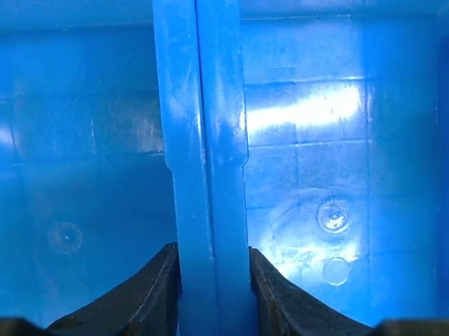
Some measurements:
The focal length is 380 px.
Seen from the wrist camera, the blue bin near (332, 124) is offset from the fingertips by 6.3 centimetres to the right.
The forward offset of the blue bin near (332, 124) from the gripper's fingertips along the gripper's axis is 8.3 centimetres.
